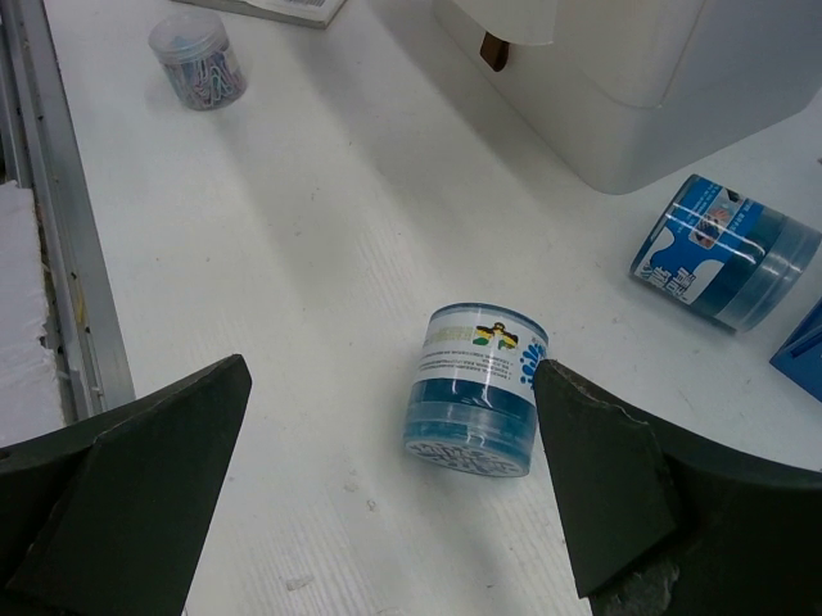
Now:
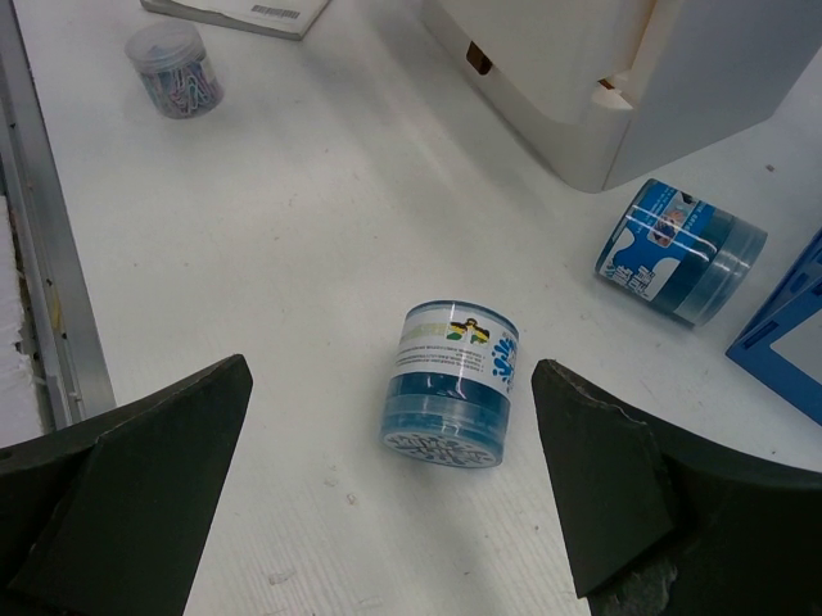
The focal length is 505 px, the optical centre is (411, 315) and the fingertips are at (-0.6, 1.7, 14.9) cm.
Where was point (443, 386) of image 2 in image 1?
[468, 394]
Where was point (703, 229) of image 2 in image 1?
[750, 229]
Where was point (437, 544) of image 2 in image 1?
[459, 555]
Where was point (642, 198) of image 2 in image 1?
[684, 195]
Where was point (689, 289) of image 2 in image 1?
[732, 293]
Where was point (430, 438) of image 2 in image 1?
[454, 447]
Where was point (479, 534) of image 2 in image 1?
[504, 546]
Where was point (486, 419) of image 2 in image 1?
[513, 429]
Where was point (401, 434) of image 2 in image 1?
[423, 442]
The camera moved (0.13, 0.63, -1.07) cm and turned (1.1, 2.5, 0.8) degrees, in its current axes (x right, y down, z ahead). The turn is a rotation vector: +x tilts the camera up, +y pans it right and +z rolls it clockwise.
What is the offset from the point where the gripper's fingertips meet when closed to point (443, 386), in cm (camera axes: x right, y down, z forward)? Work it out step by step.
In image 1: (468, 394)
Lens distortion: small
With the camera's turn undone = (468, 394) rotated by (-1.1, -2.5, -0.8) degrees = (447, 403)
Parallax in y = 403 - 386 = 17 px
Pixels from centre = 403 - 315 = 88 px
Depth = (focal length * move down - pixels from centre * move ahead) / parallax = (505 * 0.63 - 88 * (-1.07)) / 17 = (318.15 - (-94.16)) / 17 = 412.31 / 17 = 24.3 cm
Right of the camera = (x - centre x) * depth / focal length = (443 - 411) * 24.3 / 505 = 1.5 cm
Down from the camera = (y - centre y) * depth / focal length = (386 - 315) * 24.3 / 505 = 3.4 cm
From the fingertips = (right, down, depth) - fingertips = (1.5, 3.4, 24.3) - (-0.6, 1.7, 14.9) = (2.1, 1.7, 9.4) cm
Is that point where the fingertips would close? no
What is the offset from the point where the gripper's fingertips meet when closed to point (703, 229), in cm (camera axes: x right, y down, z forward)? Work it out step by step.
In image 1: (750, 229)
Lens distortion: small
With the camera's turn undone = (750, 229) rotated by (-1.1, -2.5, -0.8) degrees = (717, 237)
Parallax in x = 717 - 703 = 14 px
Pixels from centre = 717 - 411 = 306 px
Depth = (focal length * move right - pixels from centre * move ahead) / parallax = (505 * 0.13 - 306 * (-1.07)) / 14 = (65.65 - (-327.42)) / 14 = 393.07 / 14 = 28.1 cm
Right of the camera ~ 16.4 cm
Down from the camera ~ -4.9 cm
From the fingertips = (right, down, depth) - fingertips = (16.4, -4.9, 28.1) - (-0.6, 1.7, 14.9) = (17.0, -6.6, 13.2) cm
Is that point where the fingertips would close? no
